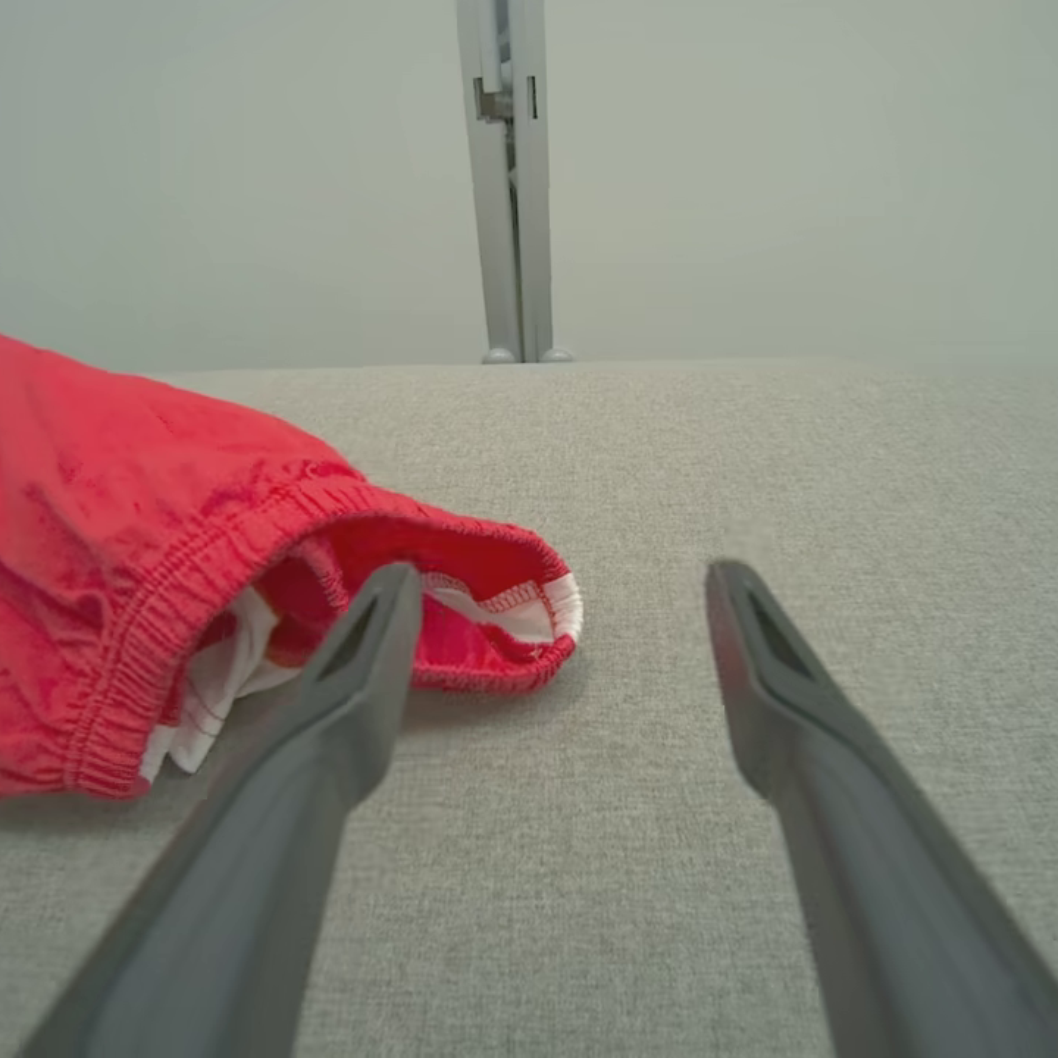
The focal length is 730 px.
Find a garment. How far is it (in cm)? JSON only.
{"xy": [37, 515], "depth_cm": 18.5}
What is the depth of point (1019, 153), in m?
0.66
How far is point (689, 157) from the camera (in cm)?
69.0
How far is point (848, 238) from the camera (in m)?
0.72
